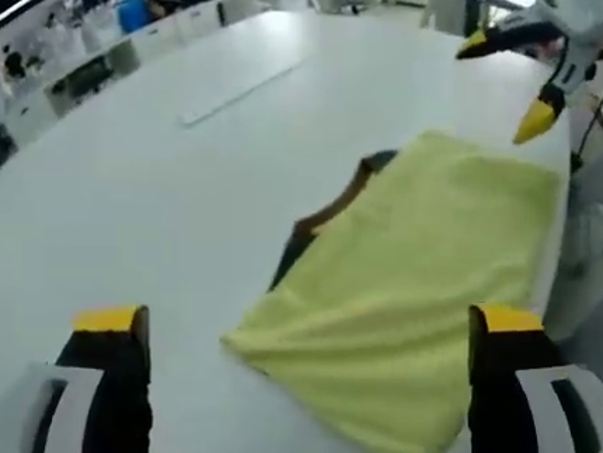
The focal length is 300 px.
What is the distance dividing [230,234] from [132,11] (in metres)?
2.40

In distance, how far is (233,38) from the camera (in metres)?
0.84

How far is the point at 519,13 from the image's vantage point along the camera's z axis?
200 mm

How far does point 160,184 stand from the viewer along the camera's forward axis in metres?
0.39

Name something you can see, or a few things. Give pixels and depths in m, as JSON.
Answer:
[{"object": "yellow garment", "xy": [405, 284], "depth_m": 0.250}]

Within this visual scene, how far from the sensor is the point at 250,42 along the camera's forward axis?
76.5 centimetres

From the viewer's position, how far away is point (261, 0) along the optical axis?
228.9 centimetres

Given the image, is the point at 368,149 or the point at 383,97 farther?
the point at 383,97

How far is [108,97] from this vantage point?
0.70 m

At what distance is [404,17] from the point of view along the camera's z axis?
10.610ft

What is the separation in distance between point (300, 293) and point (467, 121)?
14.13 inches

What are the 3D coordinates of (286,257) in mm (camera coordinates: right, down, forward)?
(-14, 30, 288)

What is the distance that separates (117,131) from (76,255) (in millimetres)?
335

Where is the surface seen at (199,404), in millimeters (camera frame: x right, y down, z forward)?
(-84, 153, 208)

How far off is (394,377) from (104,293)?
0.31 meters

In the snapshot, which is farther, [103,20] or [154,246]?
[103,20]

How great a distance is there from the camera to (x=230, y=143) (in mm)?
427
